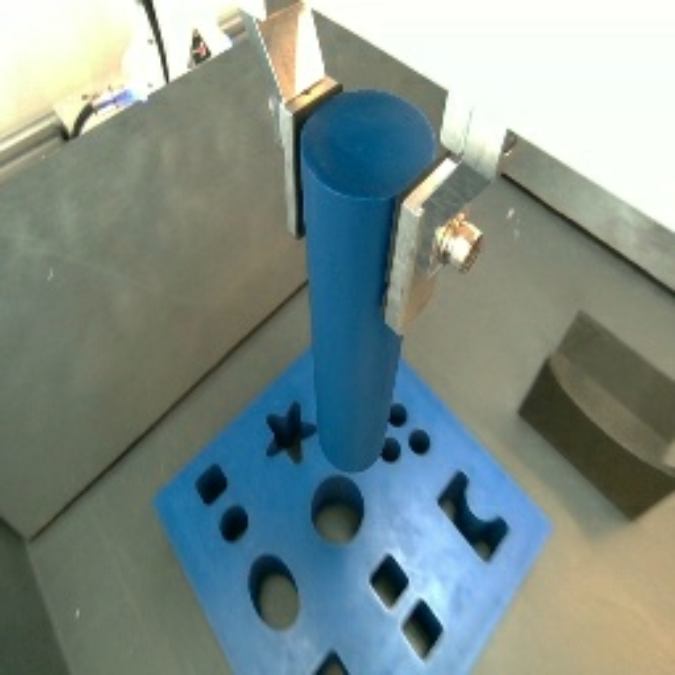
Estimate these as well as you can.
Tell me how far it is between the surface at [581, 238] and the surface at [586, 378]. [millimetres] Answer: 175 millimetres
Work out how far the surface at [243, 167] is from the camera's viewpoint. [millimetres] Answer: 455 millimetres
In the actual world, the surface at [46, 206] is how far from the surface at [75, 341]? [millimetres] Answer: 93 millimetres
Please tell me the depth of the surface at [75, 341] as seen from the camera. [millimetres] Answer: 381 millimetres
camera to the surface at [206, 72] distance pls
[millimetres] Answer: 431 millimetres
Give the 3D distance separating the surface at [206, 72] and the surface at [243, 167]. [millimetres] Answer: 80 millimetres
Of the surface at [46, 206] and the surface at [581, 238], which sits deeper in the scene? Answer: the surface at [581, 238]
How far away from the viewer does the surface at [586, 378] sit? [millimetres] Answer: 426 millimetres
